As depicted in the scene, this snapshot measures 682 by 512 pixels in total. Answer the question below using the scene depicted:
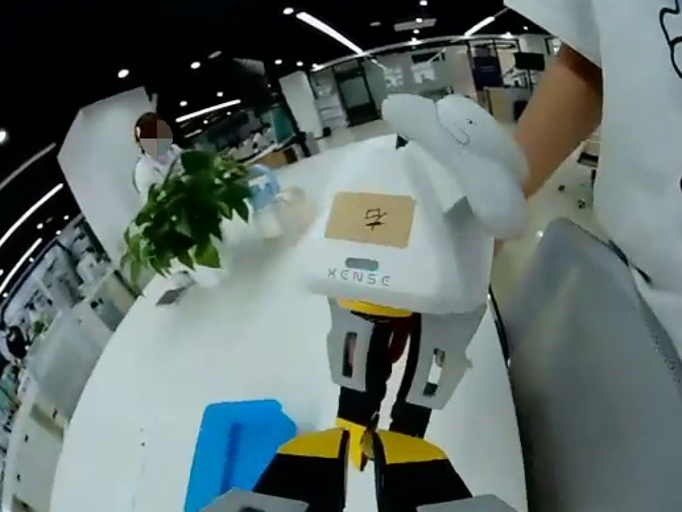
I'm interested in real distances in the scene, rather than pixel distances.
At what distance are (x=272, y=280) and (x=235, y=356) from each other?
199 millimetres

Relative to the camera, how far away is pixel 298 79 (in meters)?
5.094

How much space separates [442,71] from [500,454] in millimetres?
6270

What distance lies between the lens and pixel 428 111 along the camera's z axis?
0.065 meters

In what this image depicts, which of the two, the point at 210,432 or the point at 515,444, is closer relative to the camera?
the point at 515,444

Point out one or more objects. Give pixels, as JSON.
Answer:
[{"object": "grey chair", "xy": [614, 388]}]

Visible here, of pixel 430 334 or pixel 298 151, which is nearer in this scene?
pixel 430 334

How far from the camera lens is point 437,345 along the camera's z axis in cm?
12.7

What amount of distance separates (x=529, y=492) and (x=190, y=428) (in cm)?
47.0

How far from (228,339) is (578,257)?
54.7 centimetres

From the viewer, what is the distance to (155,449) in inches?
12.40

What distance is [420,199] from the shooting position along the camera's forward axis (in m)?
0.072

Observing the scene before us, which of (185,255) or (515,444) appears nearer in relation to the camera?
(515,444)

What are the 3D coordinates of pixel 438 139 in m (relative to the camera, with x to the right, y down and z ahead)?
(0.024, -0.031, 0.065)

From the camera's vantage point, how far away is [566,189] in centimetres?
210.8

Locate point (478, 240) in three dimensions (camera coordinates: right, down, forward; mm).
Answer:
(42, -6, 79)

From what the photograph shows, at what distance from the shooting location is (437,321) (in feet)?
0.415

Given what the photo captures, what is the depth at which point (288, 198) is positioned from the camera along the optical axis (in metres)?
0.587
